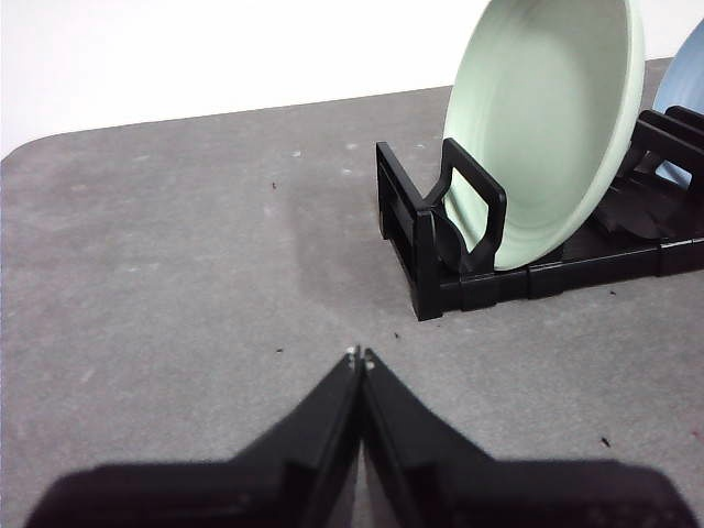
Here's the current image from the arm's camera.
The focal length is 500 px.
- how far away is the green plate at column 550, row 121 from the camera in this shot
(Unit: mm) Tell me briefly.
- Around 320 millimetres.
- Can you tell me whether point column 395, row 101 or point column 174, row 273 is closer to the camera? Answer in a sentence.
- Pretty sure it's point column 174, row 273.
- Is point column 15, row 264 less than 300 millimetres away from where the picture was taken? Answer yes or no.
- no
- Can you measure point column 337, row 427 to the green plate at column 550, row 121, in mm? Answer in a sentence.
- I'd say 289 millimetres.
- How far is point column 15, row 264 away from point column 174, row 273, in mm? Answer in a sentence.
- That's roughly 146 millimetres.
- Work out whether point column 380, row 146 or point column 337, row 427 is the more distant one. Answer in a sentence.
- Point column 380, row 146 is deeper.
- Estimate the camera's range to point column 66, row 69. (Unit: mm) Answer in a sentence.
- That's 673 millimetres.
